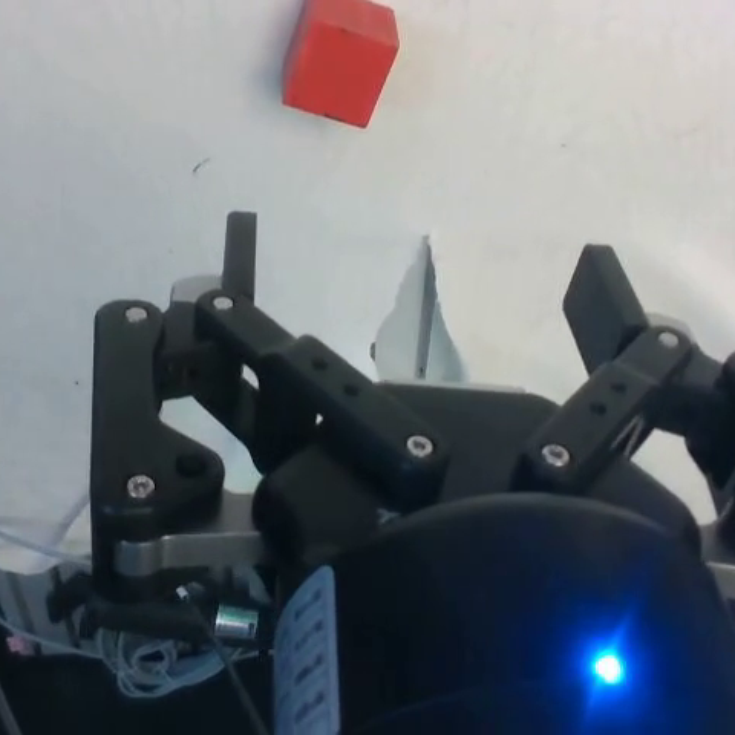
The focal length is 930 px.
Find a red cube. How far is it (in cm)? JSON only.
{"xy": [345, 46], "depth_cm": 48.2}
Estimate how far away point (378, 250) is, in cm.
62.8
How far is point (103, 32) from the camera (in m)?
0.53
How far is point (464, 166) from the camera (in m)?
0.59
